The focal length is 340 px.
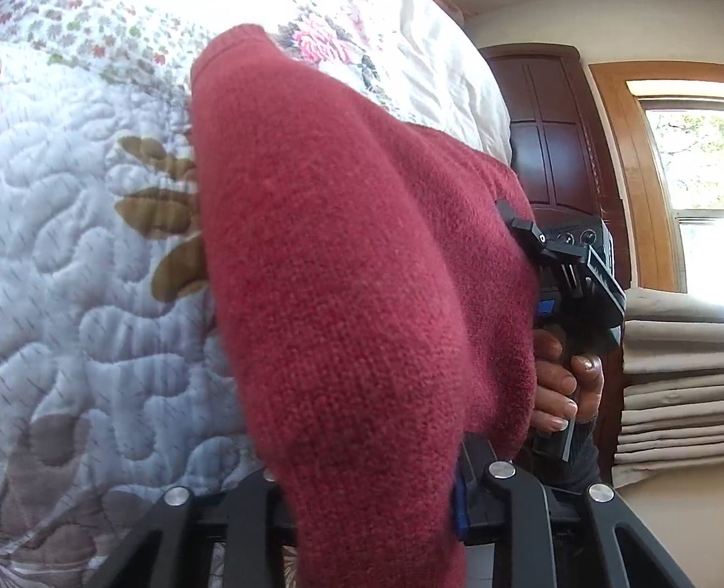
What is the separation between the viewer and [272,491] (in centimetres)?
7.1

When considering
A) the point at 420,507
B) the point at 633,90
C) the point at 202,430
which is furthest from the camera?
the point at 633,90

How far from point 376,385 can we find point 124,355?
0.099 m

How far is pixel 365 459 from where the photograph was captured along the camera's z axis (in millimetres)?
68

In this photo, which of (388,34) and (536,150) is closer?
(388,34)

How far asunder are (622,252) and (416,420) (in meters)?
1.074

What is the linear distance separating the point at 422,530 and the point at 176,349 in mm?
112

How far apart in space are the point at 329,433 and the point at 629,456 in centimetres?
104.1

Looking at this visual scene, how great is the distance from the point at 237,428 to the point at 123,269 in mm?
84

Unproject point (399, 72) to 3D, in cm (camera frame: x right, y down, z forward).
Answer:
(7.0, -47.5, 60.6)

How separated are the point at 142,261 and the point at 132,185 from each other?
0.121 ft

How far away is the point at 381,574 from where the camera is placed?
6.4cm

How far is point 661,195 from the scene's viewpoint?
2.480 feet

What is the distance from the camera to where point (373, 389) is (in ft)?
0.233

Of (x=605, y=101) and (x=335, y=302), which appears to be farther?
(x=605, y=101)

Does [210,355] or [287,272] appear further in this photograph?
[210,355]

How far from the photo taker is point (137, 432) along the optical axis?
0.100 meters

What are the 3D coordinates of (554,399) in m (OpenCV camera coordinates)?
(0.141, 0.076, 0.209)

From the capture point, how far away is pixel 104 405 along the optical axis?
9.2 cm

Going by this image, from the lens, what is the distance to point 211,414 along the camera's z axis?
0.128 m

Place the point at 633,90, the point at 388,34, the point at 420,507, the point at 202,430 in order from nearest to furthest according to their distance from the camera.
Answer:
1. the point at 420,507
2. the point at 202,430
3. the point at 388,34
4. the point at 633,90

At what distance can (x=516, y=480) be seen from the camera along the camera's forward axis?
67 mm

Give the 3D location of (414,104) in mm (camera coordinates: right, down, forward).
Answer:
(103, -401, 625)
